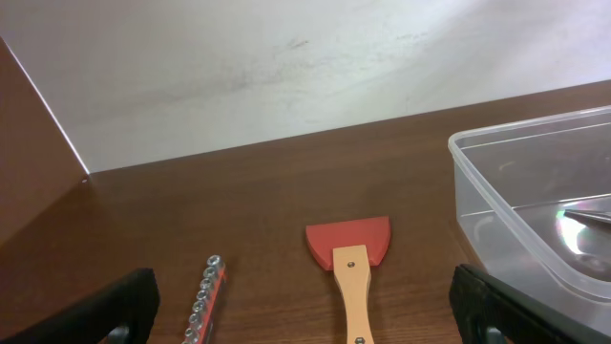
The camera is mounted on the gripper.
In the direction the gripper is pointing, how far off is the orange-bladed scraper, in centimeters? Digits only. 19.2
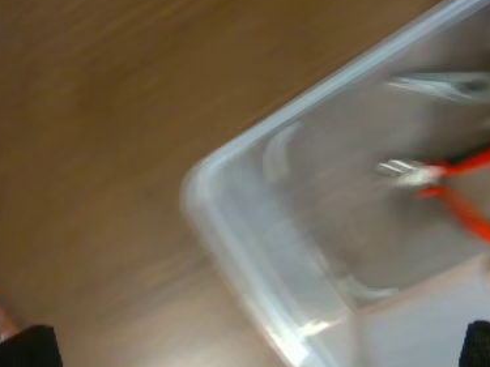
In the direction the gripper is pointing, how far off is the container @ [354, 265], in centimeters? Digits only. 18.4
